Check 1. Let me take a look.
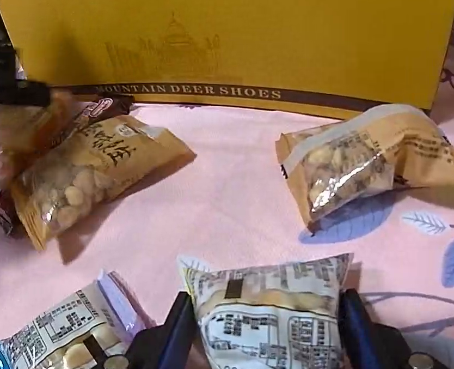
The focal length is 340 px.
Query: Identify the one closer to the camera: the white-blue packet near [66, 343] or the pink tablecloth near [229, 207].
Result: white-blue packet
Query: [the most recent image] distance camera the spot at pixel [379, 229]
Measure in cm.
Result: 13.6
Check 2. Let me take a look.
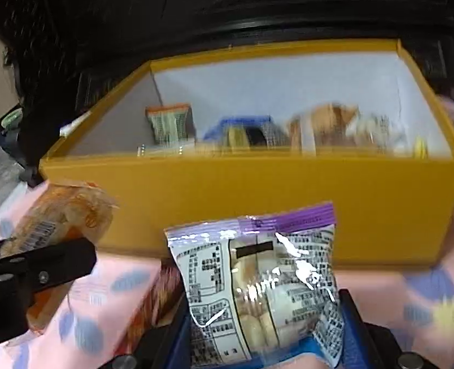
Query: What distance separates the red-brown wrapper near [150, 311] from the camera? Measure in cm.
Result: 24.4
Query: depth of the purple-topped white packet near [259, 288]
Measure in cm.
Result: 11.3
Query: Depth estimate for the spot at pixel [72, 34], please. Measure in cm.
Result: 50.4
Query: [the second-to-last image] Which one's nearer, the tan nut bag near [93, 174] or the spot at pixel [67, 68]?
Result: tan nut bag near [93, 174]
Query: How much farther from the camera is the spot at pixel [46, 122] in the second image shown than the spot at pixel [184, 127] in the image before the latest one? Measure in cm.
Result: 27.0
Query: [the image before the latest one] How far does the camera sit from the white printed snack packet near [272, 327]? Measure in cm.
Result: 9.5
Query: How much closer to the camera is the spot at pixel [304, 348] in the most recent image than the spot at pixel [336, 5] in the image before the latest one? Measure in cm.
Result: 2.8
